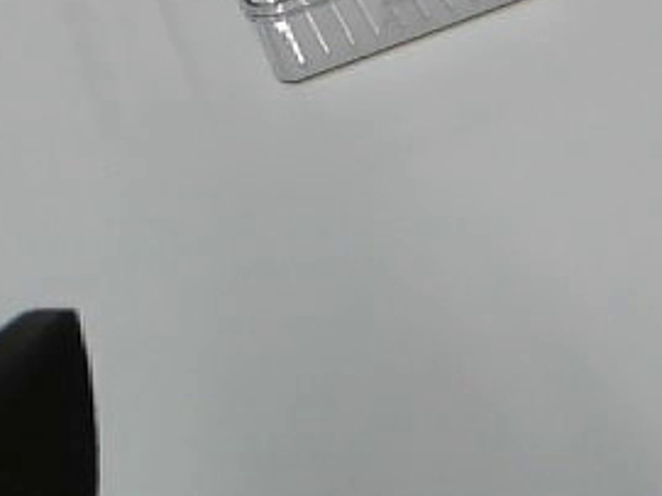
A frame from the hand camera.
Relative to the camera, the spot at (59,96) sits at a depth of 0.49 meters.
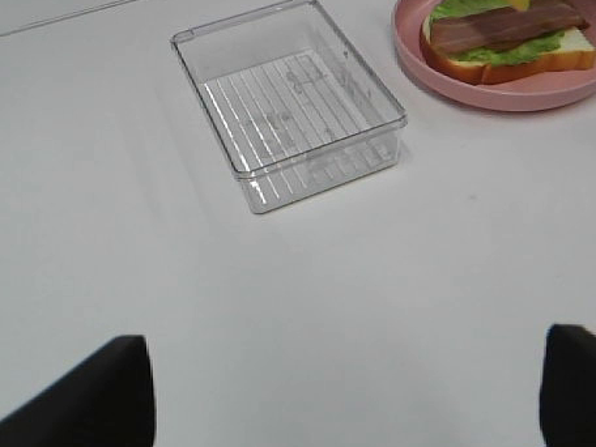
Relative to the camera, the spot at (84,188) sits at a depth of 0.51 meters.
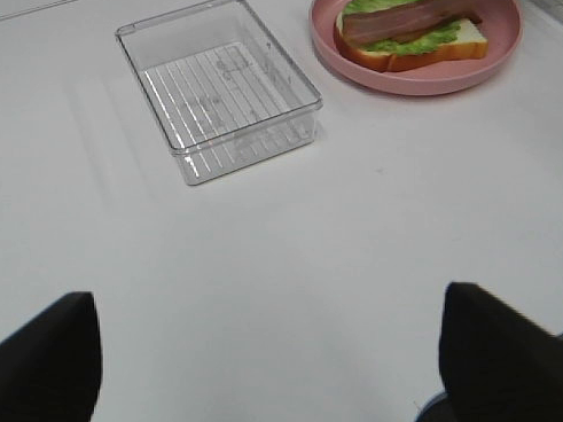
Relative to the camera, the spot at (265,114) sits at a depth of 0.53 meters.
